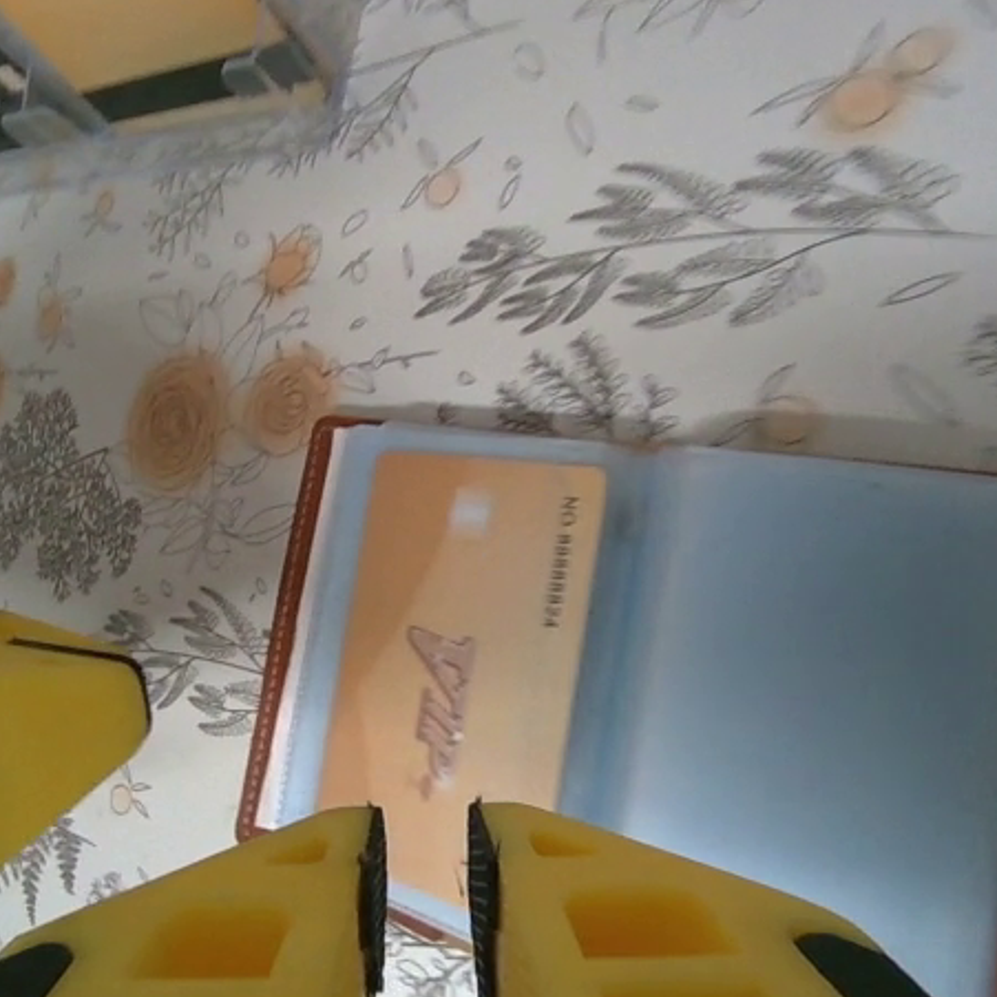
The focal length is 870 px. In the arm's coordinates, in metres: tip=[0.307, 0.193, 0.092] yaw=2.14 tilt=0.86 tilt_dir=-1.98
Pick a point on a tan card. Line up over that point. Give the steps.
Tan card: pixel (467, 617)
Where the gripper would land: (638, 798)
Gap right in the picture ~ -0.031 m
Gap up in the picture ~ 0.033 m
Picture right, in the arm's axes = (cos(yaw), sin(yaw)) = (cos(2.14), sin(2.14)) = (-0.539, 0.842)
Picture up, in the arm's axes = (-sin(yaw), cos(yaw)) = (-0.842, -0.539)
Move = gap right * picture right + gap up * picture up = -0.031 * (-0.539, 0.842) + 0.033 * (-0.842, -0.539) = (-0.011, -0.044) m
Target = tip + move = (0.307, 0.193) + (-0.011, -0.044) = (0.296, 0.149) m
Distance to move = sqrt((-0.011)**2 + (-0.044)**2) = 0.045 m
Lined up before the move (within 0.02 m)? 0.045 >= 0.02, so no
